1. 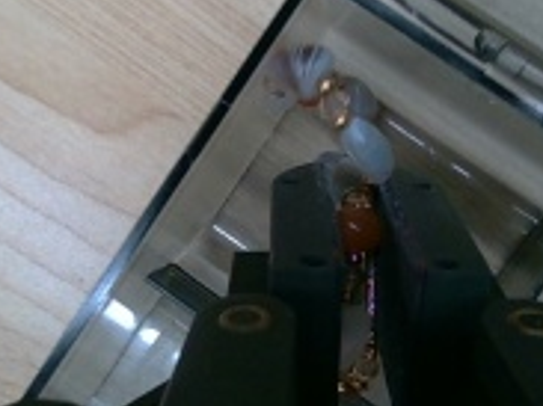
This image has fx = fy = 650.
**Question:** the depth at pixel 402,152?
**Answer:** roughly 0.138 m

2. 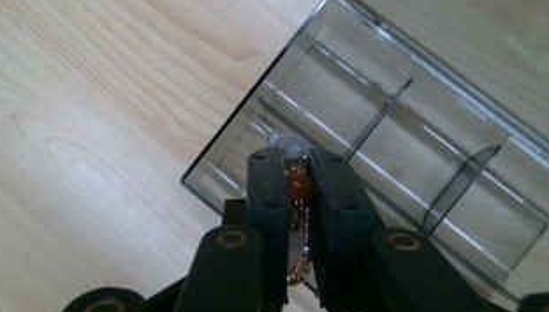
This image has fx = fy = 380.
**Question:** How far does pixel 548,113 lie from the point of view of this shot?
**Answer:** roughly 0.233 m

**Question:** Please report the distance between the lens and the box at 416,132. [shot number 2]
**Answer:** roughly 0.233 m

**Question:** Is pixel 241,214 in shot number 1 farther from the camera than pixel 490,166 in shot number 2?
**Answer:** no

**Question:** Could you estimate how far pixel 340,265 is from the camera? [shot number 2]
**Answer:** roughly 0.078 m

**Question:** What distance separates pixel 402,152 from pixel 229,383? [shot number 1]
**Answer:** roughly 0.087 m

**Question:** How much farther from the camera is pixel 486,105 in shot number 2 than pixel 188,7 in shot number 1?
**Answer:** 0.045 m

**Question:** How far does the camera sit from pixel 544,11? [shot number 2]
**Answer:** roughly 0.236 m

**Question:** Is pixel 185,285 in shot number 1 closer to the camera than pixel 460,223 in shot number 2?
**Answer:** yes

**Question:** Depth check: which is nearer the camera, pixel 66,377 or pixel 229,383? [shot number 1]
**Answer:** pixel 229,383

